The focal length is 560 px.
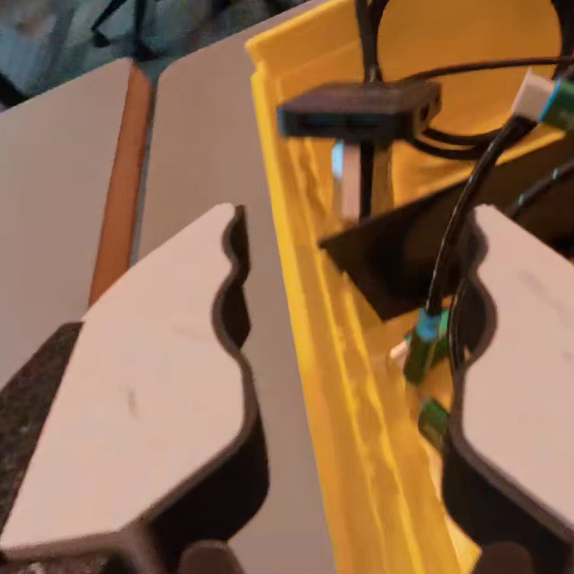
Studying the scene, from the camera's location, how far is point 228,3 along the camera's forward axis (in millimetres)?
2324

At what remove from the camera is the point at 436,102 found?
0.24 m

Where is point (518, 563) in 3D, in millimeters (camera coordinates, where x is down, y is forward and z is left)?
(28, 57, -24)

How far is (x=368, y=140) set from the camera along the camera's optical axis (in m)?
0.22

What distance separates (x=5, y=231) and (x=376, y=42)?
323 millimetres

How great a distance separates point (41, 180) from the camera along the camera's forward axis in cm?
48.9

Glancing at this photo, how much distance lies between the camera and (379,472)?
0.621 feet

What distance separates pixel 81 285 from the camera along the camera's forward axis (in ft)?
1.27

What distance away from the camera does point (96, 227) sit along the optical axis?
41.5 cm

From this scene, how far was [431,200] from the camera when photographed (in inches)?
8.87

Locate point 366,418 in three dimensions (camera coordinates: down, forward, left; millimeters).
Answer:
(46, 199, -30)

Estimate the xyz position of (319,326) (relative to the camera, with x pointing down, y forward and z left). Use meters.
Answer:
(0.013, 0.200, -0.013)

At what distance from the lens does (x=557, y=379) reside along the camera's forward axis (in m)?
0.08
